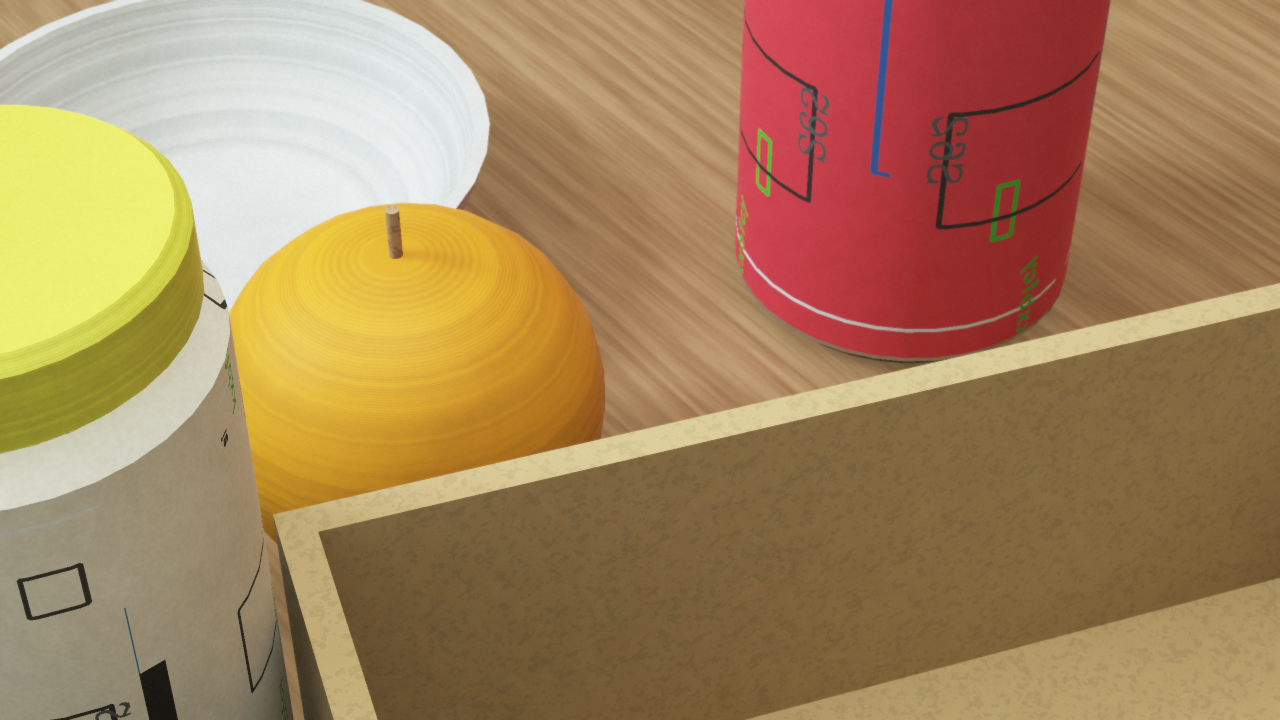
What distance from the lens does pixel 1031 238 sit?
1.518 ft

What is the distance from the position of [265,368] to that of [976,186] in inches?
5.80

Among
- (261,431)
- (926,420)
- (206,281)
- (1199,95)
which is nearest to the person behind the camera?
(206,281)

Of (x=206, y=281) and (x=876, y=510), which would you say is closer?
(x=206, y=281)

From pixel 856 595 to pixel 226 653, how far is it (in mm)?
127

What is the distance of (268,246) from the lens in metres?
0.504

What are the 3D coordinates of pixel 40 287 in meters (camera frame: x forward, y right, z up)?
(0.266, -0.072, 0.009)

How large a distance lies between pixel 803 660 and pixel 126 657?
0.145 m

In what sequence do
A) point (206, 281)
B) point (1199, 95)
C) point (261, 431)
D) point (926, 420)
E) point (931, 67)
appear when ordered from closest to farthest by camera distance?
1. point (206, 281)
2. point (926, 420)
3. point (261, 431)
4. point (931, 67)
5. point (1199, 95)

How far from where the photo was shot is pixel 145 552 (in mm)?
282

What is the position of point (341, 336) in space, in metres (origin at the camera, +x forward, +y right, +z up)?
(0.389, -0.052, 0.004)

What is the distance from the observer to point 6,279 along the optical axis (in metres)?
0.268

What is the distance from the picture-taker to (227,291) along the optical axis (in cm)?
49.2

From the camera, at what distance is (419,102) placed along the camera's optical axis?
1.699 feet

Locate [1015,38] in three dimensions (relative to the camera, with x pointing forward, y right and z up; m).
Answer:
(0.424, 0.071, 0.061)

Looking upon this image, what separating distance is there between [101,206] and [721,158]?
27.4 centimetres

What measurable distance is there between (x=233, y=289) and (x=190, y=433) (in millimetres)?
217

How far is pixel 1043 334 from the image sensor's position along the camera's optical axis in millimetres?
488

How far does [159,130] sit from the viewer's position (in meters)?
0.530

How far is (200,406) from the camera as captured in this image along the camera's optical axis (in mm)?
281

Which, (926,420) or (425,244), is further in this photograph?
(425,244)

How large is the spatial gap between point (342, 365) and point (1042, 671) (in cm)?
14.0
